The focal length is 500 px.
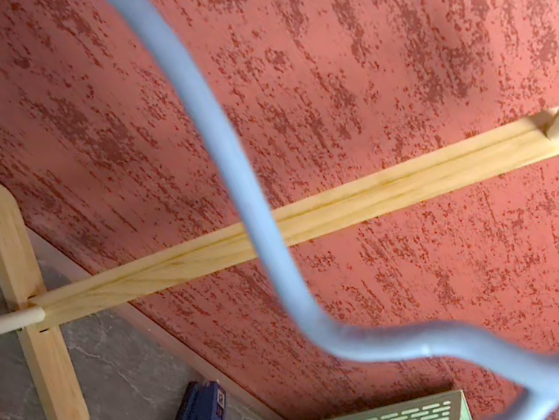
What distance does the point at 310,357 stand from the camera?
2.195 ft

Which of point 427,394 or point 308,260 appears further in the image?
point 427,394

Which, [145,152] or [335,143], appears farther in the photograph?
[145,152]

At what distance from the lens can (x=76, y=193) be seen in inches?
20.09

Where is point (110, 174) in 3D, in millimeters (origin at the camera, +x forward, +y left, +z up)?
(491, 140, 26)

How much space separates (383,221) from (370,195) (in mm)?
145

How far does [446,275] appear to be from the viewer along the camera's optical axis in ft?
1.737

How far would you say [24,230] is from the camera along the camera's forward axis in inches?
19.66

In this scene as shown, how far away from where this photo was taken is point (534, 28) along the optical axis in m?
0.339

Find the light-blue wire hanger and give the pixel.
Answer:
(226, 145)

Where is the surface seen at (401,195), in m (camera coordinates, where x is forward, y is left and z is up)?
(0.339, -0.086, 0.009)

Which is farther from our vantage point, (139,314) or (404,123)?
(139,314)

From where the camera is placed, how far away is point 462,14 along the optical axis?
0.342 m

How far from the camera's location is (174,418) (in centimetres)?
58.6

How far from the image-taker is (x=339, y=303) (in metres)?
0.586

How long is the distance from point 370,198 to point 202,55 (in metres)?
0.159

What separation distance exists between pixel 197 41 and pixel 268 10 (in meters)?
0.058

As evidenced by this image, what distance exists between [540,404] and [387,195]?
0.276m
